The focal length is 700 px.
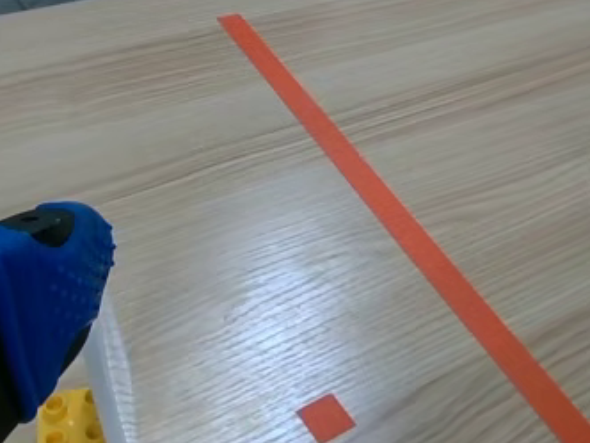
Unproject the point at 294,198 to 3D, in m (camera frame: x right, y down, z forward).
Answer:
(0.000, -0.014, 0.414)

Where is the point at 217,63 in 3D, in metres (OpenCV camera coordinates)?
(-0.055, -0.113, 0.499)

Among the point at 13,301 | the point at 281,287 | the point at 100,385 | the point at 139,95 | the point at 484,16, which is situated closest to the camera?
the point at 13,301

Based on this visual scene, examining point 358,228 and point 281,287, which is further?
point 358,228

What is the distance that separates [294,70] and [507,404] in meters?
0.278

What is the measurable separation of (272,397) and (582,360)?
158mm

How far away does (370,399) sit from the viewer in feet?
1.082

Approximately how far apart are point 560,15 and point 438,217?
0.284 m

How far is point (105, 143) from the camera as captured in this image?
0.434m

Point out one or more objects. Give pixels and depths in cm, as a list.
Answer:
- yellow brick (70, 436): 28.6 cm

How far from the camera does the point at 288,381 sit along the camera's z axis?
332 mm

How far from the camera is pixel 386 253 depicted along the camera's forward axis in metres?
0.392

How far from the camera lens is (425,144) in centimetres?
45.8

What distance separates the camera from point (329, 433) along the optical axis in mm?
316

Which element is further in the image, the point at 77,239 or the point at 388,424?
the point at 388,424

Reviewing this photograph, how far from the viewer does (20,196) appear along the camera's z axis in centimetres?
39.8

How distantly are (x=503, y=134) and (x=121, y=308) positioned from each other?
0.909ft

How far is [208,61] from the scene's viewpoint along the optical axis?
50.0 cm
